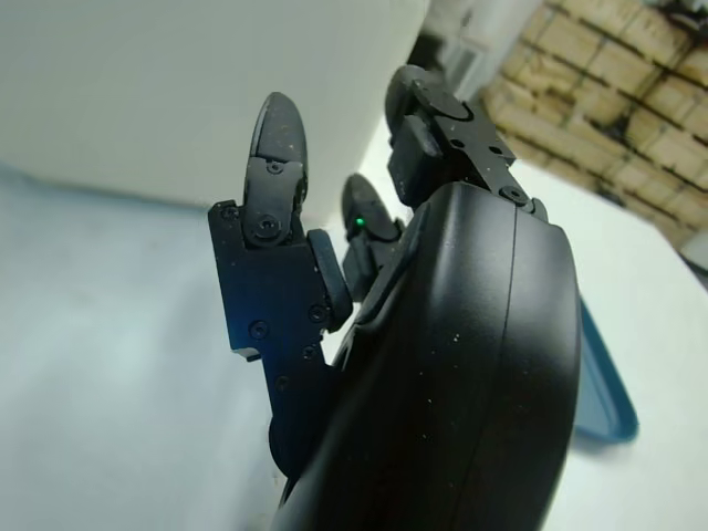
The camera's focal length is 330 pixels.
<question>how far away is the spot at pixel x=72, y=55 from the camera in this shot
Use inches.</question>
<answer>about 7.1 inches</answer>
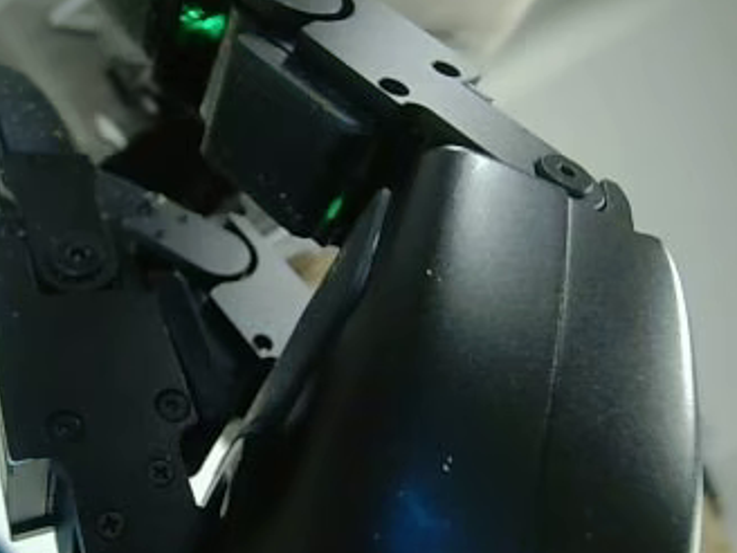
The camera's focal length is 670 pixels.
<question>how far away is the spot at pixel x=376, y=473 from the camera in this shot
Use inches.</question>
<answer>about 2.3 inches</answer>
